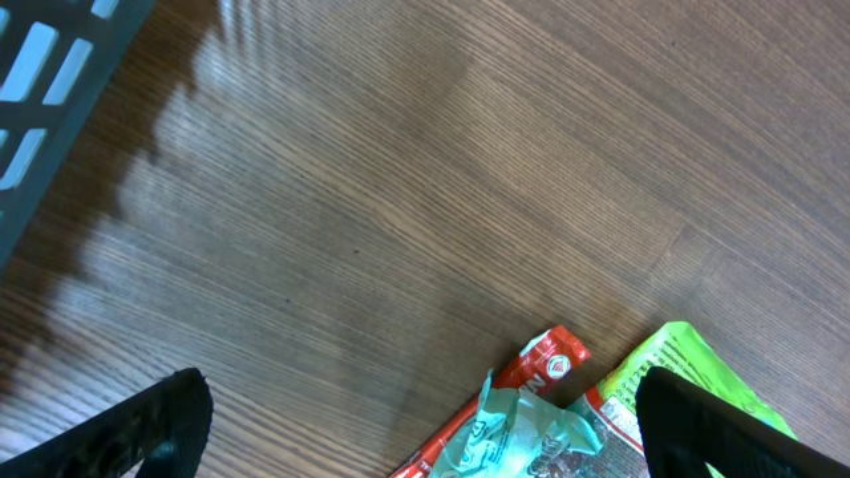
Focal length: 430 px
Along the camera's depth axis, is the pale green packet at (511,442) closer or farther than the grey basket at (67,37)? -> Farther
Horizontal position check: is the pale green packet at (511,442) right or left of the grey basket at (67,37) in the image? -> Right
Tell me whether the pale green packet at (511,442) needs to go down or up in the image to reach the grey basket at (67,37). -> Up
